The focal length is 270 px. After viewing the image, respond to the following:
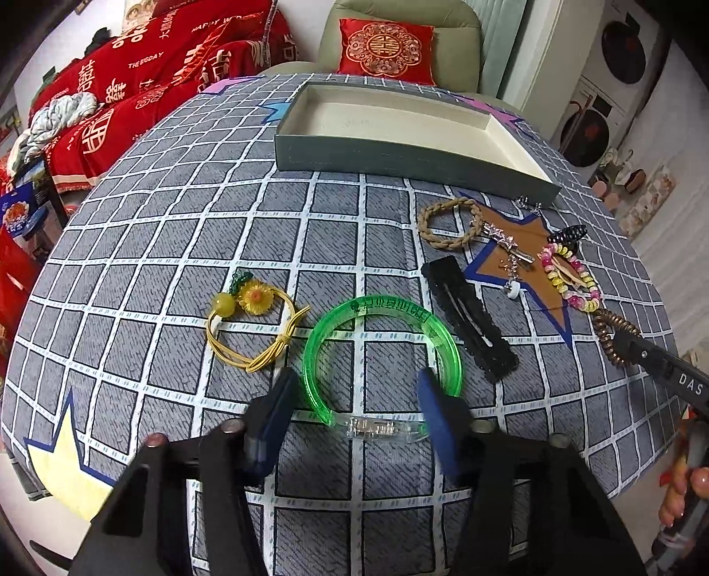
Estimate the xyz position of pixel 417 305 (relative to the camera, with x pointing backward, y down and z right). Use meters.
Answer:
(-0.147, 0.001, 0.033)

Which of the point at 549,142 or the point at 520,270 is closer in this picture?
the point at 520,270

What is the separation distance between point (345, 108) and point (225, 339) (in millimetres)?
337

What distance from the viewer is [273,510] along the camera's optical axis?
9.2 centimetres

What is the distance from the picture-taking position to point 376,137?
0.851 feet

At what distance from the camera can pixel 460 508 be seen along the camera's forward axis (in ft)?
0.327

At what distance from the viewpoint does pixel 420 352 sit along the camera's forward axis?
0.141 m

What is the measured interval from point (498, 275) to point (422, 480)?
0.144 m

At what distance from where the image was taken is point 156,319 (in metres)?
0.131

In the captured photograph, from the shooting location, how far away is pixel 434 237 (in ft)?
0.595

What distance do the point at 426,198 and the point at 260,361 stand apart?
17.3 cm

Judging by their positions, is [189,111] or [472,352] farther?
[189,111]

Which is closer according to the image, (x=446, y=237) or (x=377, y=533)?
(x=377, y=533)

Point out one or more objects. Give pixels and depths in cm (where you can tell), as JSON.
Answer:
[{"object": "grey tray", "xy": [412, 159], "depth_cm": 20.5}, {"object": "yellow hair tie", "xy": [253, 328]}, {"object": "black hair clip", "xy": [469, 319], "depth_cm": 15.2}, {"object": "braided bracelet", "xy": [447, 222]}, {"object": "green bangle", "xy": [381, 350]}]

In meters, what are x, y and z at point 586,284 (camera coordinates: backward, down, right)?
(-0.177, -0.016, 0.199)

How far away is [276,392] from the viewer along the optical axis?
0.308 feet

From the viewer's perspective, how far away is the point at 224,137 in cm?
24.7

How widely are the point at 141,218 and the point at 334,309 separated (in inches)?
7.54
